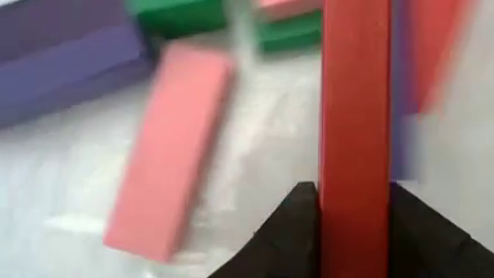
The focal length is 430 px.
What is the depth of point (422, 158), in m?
0.16
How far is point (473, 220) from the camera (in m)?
0.16
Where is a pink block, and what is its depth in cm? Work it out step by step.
Location: (191, 84)
Edge pixels: (137, 253), (203, 47)
Size in pixels = sqrt((203 - 137)**2 + (253 - 47)**2) = 216 px
Real size ~ 7.2 cm
Depth = focal length * real size / size in pixels = 430 * 7.2 / 216 = 14.3 cm
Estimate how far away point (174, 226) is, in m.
0.14
